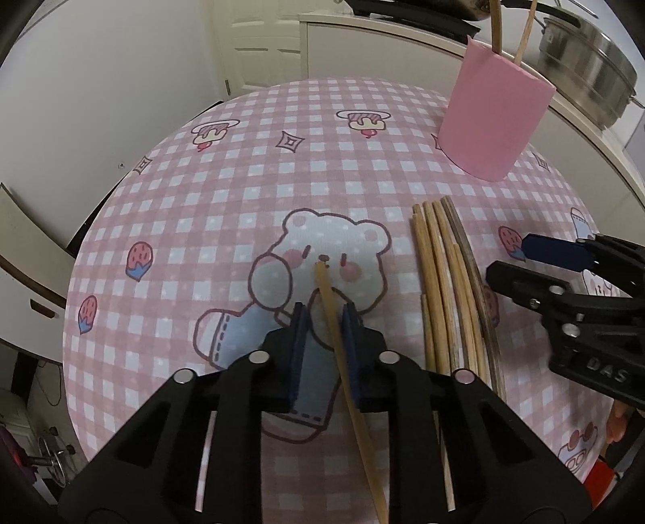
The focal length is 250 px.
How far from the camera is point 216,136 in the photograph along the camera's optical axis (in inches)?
8.11

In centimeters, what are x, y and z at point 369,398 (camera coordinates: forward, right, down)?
(6.5, 1.3, 4.5)

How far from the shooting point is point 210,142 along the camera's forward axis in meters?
0.20

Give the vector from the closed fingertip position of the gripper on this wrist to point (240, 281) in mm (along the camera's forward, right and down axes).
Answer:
(5, -48, -16)

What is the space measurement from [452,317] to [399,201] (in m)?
0.09

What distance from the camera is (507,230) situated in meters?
0.16

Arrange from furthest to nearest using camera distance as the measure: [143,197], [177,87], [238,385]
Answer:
[177,87]
[143,197]
[238,385]

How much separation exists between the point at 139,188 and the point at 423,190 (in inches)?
9.43

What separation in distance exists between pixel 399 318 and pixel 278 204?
0.340 ft

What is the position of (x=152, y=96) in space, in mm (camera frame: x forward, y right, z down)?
(933, -940, -831)

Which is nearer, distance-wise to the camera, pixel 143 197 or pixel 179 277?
pixel 179 277

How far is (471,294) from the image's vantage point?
5.09 inches

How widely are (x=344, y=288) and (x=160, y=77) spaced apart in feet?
4.98

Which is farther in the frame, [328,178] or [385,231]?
[328,178]

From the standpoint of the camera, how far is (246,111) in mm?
228

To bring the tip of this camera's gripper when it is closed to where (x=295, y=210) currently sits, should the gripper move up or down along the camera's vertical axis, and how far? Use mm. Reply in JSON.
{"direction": "up", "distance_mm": 60}

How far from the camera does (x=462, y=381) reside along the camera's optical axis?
61 millimetres

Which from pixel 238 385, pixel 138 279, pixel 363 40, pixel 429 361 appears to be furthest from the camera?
pixel 363 40

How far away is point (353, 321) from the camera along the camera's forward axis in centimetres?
10.1

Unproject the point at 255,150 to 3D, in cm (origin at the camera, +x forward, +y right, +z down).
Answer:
(19.2, -5.8, -8.2)

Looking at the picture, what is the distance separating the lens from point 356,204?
16.4cm

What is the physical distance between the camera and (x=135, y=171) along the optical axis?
0.19 meters

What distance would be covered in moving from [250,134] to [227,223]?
0.10 metres

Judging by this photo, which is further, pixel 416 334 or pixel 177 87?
pixel 177 87

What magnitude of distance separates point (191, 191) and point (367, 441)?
7.91 inches

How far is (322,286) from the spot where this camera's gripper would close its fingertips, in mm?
15

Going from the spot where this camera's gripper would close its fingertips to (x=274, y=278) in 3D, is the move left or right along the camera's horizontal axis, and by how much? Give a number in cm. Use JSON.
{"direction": "left", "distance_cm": 2.8}
